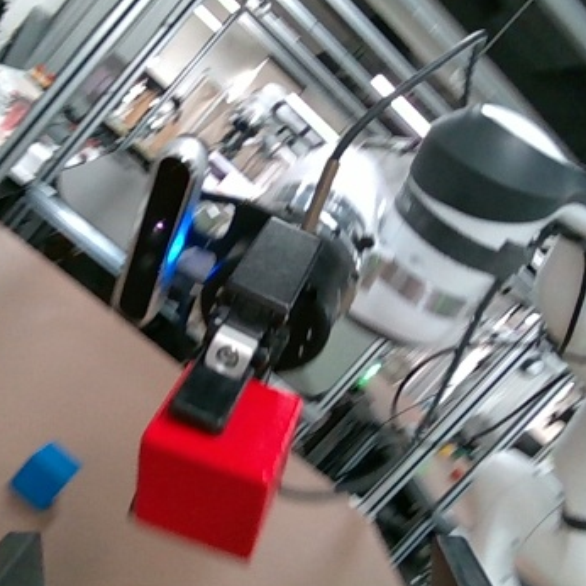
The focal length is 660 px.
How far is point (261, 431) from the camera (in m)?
0.330
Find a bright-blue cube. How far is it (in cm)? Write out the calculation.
Position in the image: (51, 466)
Opposite edges: (29, 461), (61, 488)
Size in the image = sqrt((61 - 29)^2 + (488 - 461)^2) = 42 px
Physical size: about 4.8 cm
Distance from the camera = focal length * physical size / size in the image = 660 * 4.8 / 42 = 75.4 cm
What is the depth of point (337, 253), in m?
0.400
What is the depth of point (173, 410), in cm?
32.0
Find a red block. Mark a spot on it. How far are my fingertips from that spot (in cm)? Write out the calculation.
Where the fingertips would meet: at (240, 548), depth: about 16.4 cm
Red block: at (205, 486), depth: about 31.7 cm
Forward = object depth - fingertip depth = 31.7 - 16.4 = 15.3 cm
Right of the fingertips: about -2.6 cm
Down from the fingertips: about 2.8 cm
Straight-line distance = sqrt(forward^2 + right^2 + down^2) = sqrt(15.3^2 + (-2.6)^2 + 2.8^2) = 15.8 cm
